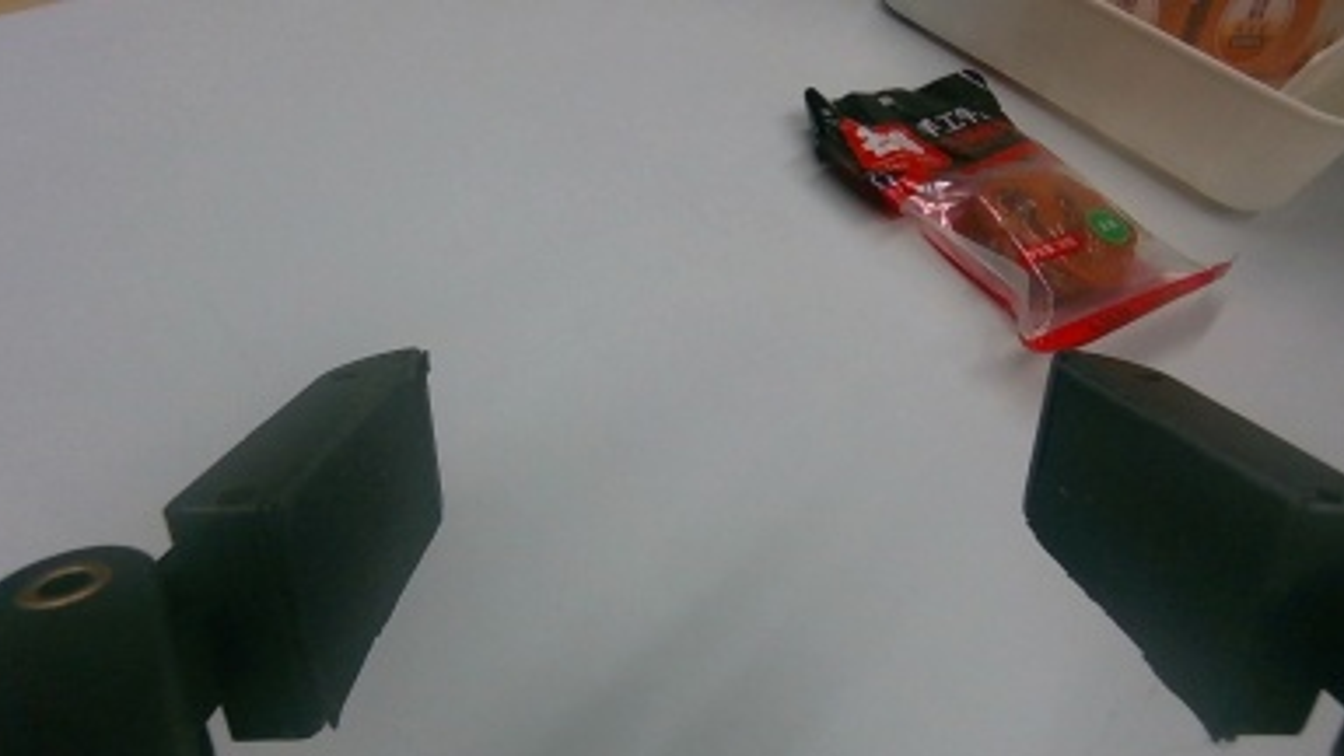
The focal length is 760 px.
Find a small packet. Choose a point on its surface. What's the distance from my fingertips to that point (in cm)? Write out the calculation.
Where the fingertips would meet: pixel (719, 387), depth ≈ 10.8 cm
Small packet: pixel (925, 145), depth ≈ 31.0 cm
Forward = object depth - fingertip depth = 31.0 - 10.8 = 20.2 cm
Right of the fingertips ≈ 9.3 cm
Down from the fingertips ≈ -10.8 cm
Straight-line distance = sqrt(forward^2 + right^2 + down^2) = sqrt(20.2^2 + 9.3^2 + (-10.8)^2) = 24.7 cm
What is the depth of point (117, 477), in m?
0.183
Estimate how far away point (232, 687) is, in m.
0.069
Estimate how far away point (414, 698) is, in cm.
16.7
